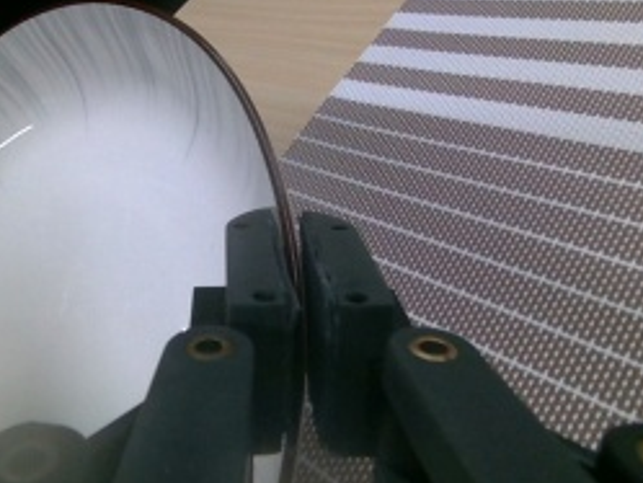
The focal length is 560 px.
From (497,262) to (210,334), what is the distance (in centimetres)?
11.9

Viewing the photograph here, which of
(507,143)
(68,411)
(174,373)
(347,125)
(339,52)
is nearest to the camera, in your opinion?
(174,373)

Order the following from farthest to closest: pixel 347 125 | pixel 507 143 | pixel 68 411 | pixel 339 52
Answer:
pixel 339 52, pixel 347 125, pixel 507 143, pixel 68 411

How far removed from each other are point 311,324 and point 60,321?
11.8 cm

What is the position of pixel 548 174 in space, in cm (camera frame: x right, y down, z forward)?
(6.9, -2.1, 18.4)

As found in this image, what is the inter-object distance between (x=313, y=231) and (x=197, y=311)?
0.091 feet

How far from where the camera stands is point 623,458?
5.9 cm

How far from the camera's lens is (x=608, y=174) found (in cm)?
17.8

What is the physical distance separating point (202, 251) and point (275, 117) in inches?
4.65

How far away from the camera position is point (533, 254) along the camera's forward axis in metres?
0.170

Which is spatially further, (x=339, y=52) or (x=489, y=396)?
(x=339, y=52)

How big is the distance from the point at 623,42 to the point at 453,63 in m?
0.056

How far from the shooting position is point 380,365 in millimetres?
79

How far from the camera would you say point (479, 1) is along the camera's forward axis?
0.809 feet

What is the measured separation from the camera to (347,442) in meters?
0.081

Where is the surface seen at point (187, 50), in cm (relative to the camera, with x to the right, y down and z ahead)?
(-3.3, -4.8, 13.5)

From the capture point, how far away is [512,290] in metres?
0.166

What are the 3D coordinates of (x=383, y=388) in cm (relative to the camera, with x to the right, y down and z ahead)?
(0.8, 1.9, 7.5)

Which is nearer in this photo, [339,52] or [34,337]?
[34,337]

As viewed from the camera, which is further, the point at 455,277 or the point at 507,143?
the point at 507,143

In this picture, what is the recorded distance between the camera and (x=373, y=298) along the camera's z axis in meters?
0.079

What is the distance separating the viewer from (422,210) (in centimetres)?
19.3
